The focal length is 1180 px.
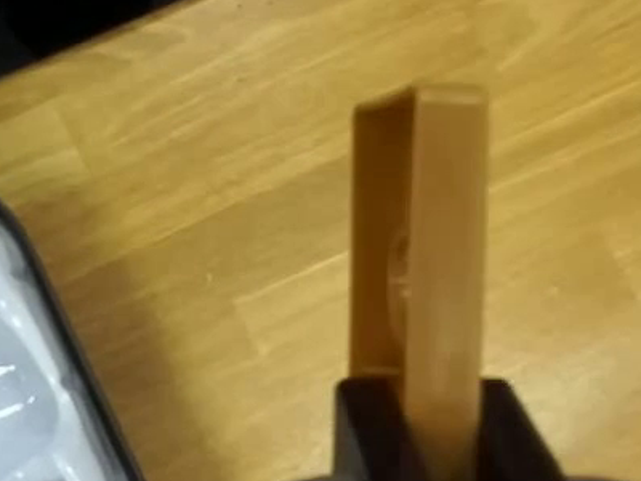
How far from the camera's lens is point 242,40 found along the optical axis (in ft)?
1.24

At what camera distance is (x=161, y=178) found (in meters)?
0.36

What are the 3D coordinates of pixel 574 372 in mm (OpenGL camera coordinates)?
(78, -41, -369)

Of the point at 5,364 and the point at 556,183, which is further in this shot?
the point at 556,183

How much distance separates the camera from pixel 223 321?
0.36 meters

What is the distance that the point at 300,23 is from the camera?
1.256ft

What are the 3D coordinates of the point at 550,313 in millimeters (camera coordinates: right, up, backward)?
(71, -23, -372)

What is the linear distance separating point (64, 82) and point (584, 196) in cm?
16.8

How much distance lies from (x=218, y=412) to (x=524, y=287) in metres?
0.10

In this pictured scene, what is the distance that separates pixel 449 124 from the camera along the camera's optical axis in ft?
0.50

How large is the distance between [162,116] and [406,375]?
0.23 metres

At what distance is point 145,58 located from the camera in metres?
0.37

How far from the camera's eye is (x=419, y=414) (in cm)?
15.4

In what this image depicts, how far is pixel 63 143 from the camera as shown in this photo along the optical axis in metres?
0.36

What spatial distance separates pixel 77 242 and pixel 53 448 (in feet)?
0.27

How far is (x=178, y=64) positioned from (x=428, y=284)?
236mm

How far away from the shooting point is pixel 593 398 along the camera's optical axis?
367mm

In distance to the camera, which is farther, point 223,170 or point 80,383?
point 223,170

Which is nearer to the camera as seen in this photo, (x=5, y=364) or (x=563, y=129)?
(x=5, y=364)

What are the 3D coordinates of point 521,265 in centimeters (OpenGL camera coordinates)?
(6.2, -0.8, -37.4)

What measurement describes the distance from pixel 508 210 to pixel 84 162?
134mm
